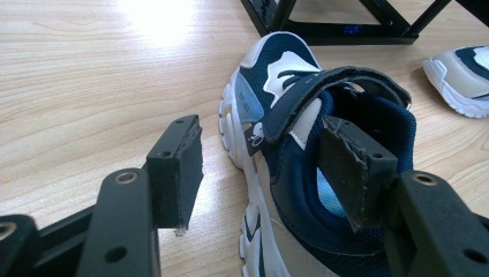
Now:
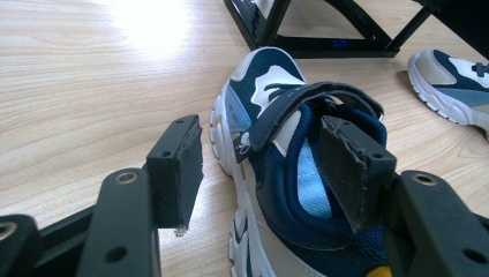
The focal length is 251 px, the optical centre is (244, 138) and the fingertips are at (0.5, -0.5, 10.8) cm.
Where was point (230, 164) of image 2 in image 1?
[240, 157]
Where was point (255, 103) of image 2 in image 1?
[268, 91]
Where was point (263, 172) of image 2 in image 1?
[279, 166]
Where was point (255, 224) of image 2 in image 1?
[268, 221]
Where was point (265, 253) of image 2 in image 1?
[280, 252]
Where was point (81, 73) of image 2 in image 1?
[84, 60]
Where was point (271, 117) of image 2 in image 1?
[286, 106]
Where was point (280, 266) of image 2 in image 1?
[297, 267]
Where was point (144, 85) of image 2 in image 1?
[150, 74]
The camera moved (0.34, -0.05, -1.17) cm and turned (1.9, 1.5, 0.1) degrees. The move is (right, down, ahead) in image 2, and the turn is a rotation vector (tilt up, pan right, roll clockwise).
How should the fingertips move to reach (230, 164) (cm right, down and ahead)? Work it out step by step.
Match in image 1: (240, 157)
Lens distortion: small
With the camera's turn undone = (240, 157) rotated by (-1.9, -1.5, -0.1) degrees = (233, 165)
Disparity in x = 233 − 230 = 3 px, too small to triangulate
Estimated depth ≈ 18.7 cm
Right of the camera = (x − centre x) × depth ÷ focal length = (230 − 244) × 18.7 ÷ 251 = -1.0 cm
Down from the camera = (y − centre y) × depth ÷ focal length = (164 − 138) × 18.7 ÷ 251 = 1.9 cm
Offset = (right, down, depth) − fingertips = (-1.0, 1.9, 18.7) − (0.5, -0.5, 10.8) = (-1.5, 2.4, 7.9) cm
Is that point where the fingertips would close? no
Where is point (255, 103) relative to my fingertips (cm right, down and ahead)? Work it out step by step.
Match in image 1: (268, 91)
Lens distortion: small
With the camera's turn undone = (268, 91) rotated by (-1.9, -1.5, -0.1) degrees = (261, 100)
Disparity in x = 261 − 255 = 6 px, too small to triangulate
Estimated depth ≈ 17.7 cm
Right of the camera = (x − centre x) × depth ÷ focal length = (255 − 244) × 17.7 ÷ 251 = 0.8 cm
Down from the camera = (y − centre y) × depth ÷ focal length = (103 − 138) × 17.7 ÷ 251 = -2.5 cm
Offset = (right, down, depth) − fingertips = (0.8, -2.5, 17.7) − (0.5, -0.5, 10.8) = (0.3, -2.0, 6.9) cm
Is that point where the fingertips would close? no
